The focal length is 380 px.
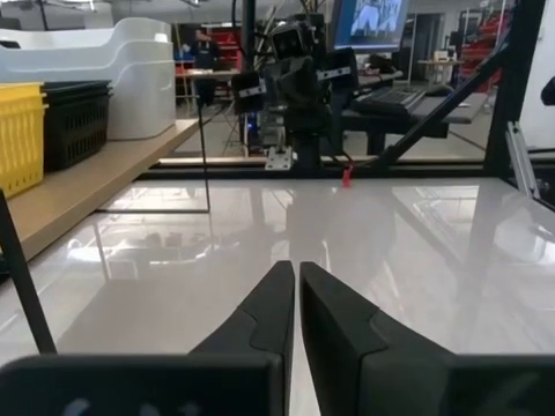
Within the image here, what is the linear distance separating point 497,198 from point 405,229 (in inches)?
6.33

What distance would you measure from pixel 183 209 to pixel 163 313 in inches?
7.80

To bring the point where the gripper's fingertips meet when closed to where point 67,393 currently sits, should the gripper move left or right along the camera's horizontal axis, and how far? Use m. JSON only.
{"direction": "left", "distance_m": 0.026}

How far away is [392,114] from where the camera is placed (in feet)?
2.346

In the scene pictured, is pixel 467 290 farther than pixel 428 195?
No

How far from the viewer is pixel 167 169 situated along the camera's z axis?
608 mm

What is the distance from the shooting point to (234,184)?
1.852 feet

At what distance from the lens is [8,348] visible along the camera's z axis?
29.2 centimetres

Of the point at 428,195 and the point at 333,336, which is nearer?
the point at 333,336

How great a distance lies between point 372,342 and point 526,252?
0.398 m

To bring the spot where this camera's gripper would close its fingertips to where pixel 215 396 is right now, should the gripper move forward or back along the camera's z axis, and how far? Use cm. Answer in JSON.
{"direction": "back", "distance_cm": 7.4}

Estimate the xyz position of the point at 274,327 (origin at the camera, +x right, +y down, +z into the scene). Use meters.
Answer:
(-0.001, 0.021, 0.066)

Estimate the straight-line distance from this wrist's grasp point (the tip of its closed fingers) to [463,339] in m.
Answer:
0.232

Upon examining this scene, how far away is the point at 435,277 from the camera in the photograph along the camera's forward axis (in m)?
0.348

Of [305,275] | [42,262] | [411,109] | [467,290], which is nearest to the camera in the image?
[305,275]

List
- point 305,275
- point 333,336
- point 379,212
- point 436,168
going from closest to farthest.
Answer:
point 333,336, point 305,275, point 379,212, point 436,168

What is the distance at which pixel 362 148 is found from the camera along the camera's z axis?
73.7 centimetres

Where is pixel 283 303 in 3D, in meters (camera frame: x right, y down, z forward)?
(0.001, 0.020, 0.077)

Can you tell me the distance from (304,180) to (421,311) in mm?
304

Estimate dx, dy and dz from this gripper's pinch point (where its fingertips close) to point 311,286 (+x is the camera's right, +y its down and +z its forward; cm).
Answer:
(0.2, -0.2, -2.3)

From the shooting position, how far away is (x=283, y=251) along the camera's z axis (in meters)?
0.397

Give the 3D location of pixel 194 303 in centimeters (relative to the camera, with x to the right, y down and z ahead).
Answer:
(-7.3, 8.3, 32.4)

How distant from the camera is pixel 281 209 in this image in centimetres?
48.3

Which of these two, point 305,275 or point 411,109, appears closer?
point 305,275

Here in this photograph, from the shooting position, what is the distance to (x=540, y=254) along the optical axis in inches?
14.88

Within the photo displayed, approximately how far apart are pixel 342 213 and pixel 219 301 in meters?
0.211

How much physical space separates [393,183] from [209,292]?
0.333 meters
